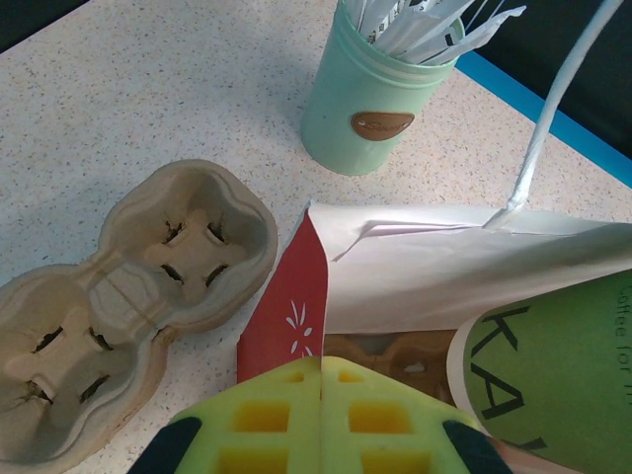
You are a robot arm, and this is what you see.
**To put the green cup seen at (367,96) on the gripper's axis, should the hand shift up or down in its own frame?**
Move up.

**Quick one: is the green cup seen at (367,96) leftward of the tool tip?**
no

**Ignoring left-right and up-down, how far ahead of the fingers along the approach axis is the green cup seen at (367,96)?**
264 millimeters along the approach axis.

